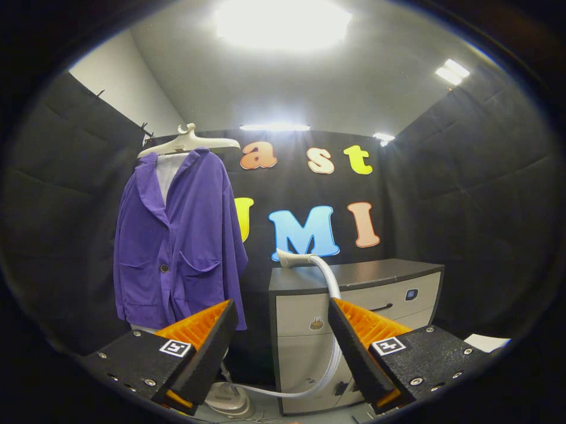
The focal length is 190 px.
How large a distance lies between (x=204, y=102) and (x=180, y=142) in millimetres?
2579

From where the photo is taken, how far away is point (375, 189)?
1131 mm

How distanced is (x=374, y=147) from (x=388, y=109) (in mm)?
1907

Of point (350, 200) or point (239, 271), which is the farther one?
point (350, 200)

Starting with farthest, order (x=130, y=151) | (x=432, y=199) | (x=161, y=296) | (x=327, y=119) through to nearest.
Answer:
1. (x=327, y=119)
2. (x=130, y=151)
3. (x=432, y=199)
4. (x=161, y=296)

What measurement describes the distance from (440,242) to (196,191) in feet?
3.485

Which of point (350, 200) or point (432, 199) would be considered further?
point (350, 200)

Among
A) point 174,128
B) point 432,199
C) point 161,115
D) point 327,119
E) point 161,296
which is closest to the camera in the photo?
point 161,296

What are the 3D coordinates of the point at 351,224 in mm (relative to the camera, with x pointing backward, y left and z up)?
(-1036, -382, -75)

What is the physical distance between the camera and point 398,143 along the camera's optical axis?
1.065m

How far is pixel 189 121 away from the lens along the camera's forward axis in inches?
108.25

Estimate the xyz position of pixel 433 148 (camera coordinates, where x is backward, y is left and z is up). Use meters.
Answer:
(-0.746, -0.799, 0.400)

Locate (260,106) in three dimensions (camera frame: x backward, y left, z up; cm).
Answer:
(-254.2, 34.4, 185.7)

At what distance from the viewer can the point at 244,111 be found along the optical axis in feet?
8.645

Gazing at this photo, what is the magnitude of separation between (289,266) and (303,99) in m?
2.705

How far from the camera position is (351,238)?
1.004 metres

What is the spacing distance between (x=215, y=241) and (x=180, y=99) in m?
3.034

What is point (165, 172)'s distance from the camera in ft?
1.652

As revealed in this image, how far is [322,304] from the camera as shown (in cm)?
39.7

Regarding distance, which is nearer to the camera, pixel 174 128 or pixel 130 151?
pixel 130 151

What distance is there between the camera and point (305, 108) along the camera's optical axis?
8.340 ft

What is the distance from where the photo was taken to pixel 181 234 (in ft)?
1.384

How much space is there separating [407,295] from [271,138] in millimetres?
1292
